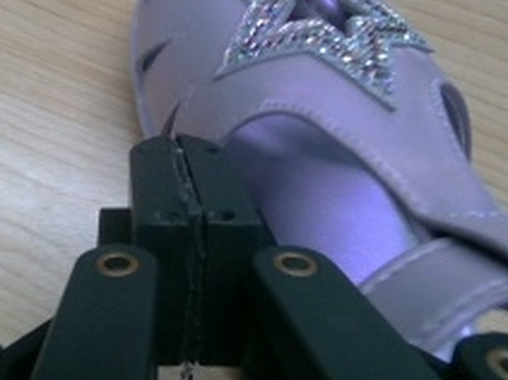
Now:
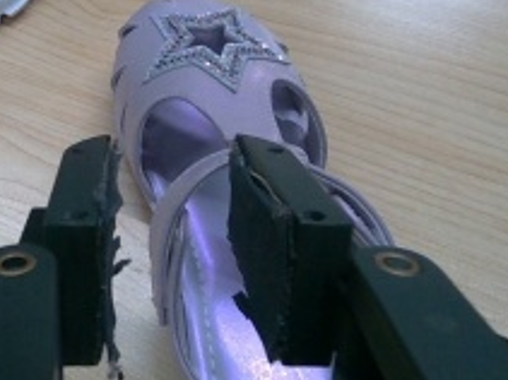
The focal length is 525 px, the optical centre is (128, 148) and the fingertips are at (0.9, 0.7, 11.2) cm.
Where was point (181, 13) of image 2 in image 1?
out of view
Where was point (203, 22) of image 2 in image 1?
out of view
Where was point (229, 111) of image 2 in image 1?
[387, 143]
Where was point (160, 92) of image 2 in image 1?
[253, 98]
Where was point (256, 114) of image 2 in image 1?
[433, 148]
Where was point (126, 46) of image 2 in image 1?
[164, 5]
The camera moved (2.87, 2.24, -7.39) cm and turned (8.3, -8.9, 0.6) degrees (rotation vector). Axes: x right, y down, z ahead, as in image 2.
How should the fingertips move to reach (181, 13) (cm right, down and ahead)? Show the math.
Match in image 1: out of view, so can't triangulate
Estimated depth ~ 19.1 cm
Right of the camera = (x - centre x) * depth / focal length = (181 - 128) * 19.1 / 525 = 1.9 cm
Down from the camera = (y - centre y) * depth / focal length = (13 - 148) * 19.1 / 525 = -4.9 cm
Offset = (right, down, depth) - fingertips = (1.9, -4.9, 19.1) - (0.9, 0.7, 11.2) = (1.0, -5.6, 7.9) cm
Is that point where the fingertips would close? no
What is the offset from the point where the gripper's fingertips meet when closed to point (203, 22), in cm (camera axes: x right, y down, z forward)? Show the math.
Match in image 1: out of view, so can't triangulate
Estimated depth ~ 18.5 cm
Right of the camera = (x - centre x) * depth / focal length = (203 - 128) * 18.5 / 525 = 2.6 cm
Down from the camera = (y - centre y) * depth / focal length = (22 - 148) * 18.5 / 525 = -4.4 cm
Offset = (right, down, depth) - fingertips = (2.6, -4.4, 18.5) - (0.9, 0.7, 11.2) = (1.7, -5.1, 7.3) cm
Is that point where the fingertips would close? no
